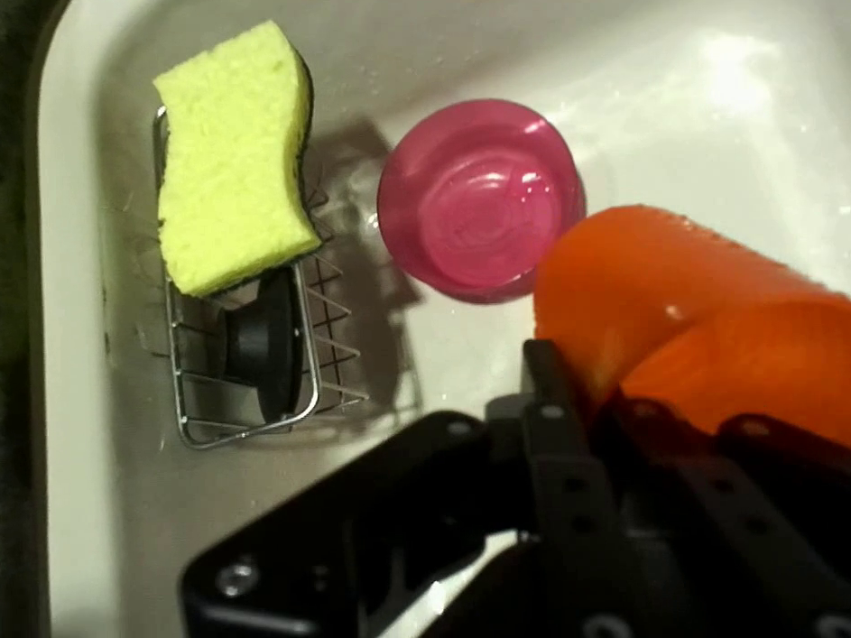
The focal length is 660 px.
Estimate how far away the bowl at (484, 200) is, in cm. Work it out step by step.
True size ~ 12.4 cm
Opposite edges: (420, 280), (538, 113)
Size in pixels = sqrt((538 - 420)**2 + (280 - 113)**2) = 204 px
Distance from the camera = focal length * true size / size in pixels = 660 * 12.4 / 204 = 40.1 cm
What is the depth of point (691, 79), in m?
0.413
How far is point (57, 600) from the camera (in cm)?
23.3
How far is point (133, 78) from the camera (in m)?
0.333
